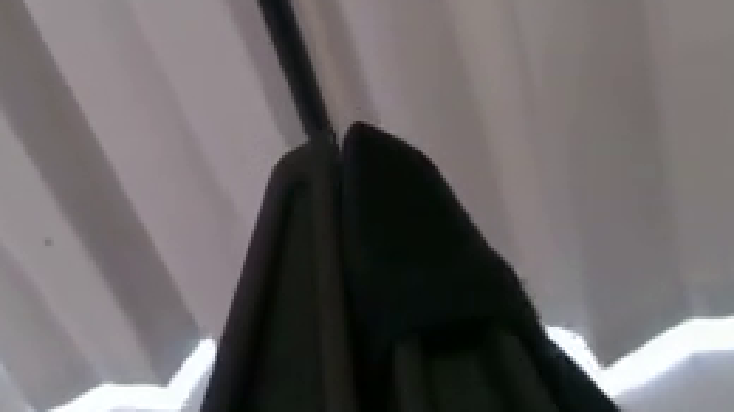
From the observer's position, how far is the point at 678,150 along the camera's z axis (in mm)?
1228

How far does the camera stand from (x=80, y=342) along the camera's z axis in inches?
62.42

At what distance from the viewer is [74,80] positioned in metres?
1.226

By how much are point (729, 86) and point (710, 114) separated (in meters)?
0.044

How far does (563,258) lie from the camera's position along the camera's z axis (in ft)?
4.414

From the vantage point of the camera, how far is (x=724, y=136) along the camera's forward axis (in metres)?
1.203

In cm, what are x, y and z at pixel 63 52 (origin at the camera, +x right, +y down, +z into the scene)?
(-40.7, -20.6, 119.3)

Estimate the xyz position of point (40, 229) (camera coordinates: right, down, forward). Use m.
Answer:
(-0.519, 0.039, 1.418)

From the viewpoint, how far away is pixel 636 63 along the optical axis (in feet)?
3.819

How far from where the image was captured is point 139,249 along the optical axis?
146.2 cm

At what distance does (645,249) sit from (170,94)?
68.8 centimetres

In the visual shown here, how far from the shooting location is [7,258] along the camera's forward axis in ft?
4.863

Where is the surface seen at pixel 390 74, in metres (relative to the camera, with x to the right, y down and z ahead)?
(0.026, -0.170, 1.206)

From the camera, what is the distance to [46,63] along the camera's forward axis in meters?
1.222

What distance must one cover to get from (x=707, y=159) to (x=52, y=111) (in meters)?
0.879
